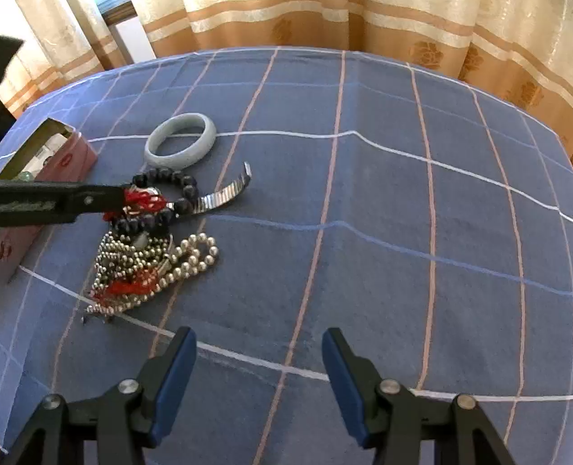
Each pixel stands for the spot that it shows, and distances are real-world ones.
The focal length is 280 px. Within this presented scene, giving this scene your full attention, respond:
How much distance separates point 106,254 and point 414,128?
0.289 meters

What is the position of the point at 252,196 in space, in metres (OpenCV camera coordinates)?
(-0.025, -0.027, 0.206)

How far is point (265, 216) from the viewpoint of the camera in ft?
0.641

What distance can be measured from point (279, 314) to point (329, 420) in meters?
0.071

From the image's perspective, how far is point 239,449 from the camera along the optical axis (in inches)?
4.75

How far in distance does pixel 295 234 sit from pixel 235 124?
0.137 m

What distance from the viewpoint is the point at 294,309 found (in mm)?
161

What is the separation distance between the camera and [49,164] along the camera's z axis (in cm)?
20.3

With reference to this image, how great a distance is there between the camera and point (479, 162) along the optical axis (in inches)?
8.43

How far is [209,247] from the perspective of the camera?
186mm

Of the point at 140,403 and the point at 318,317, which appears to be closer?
the point at 140,403

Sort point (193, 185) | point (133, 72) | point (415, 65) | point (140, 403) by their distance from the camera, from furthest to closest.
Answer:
point (133, 72) → point (415, 65) → point (193, 185) → point (140, 403)

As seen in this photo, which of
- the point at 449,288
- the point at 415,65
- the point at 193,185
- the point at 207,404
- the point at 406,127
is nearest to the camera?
the point at 207,404

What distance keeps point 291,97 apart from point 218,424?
11.41 inches

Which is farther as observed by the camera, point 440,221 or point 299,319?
point 440,221

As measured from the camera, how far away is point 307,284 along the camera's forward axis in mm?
168

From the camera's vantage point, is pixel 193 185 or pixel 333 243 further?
pixel 193 185

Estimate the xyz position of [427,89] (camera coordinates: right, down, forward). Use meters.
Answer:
(0.173, -0.175, 0.268)

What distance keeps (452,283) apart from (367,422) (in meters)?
0.138

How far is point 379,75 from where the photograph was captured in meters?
0.279

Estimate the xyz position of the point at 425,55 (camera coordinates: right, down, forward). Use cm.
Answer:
(34.4, -43.1, 50.1)

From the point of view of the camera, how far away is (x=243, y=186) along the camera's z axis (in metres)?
0.203

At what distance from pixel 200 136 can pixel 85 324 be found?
0.616 ft
